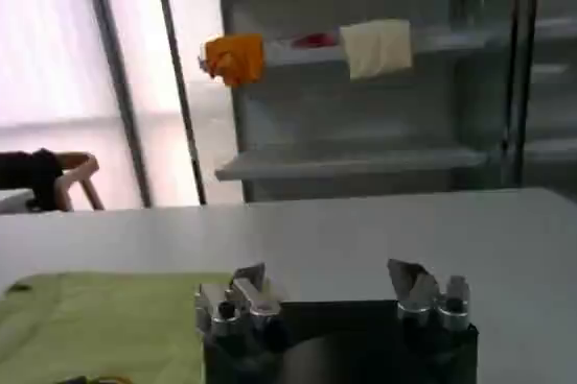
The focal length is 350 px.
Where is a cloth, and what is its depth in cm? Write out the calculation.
Position in the image: (377, 42)
Edge pixels: (346, 54), (410, 41)
Apparent size = sqrt((410 - 346)**2 + (54 - 41)**2) = 65 px
Physical size ~ 19.7 cm
Distance from the camera = focal length * physical size / apparent size = 350 * 19.7 / 65 = 106.1 cm
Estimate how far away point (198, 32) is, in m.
1.64
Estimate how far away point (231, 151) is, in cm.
178.8
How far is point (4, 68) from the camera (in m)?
1.85
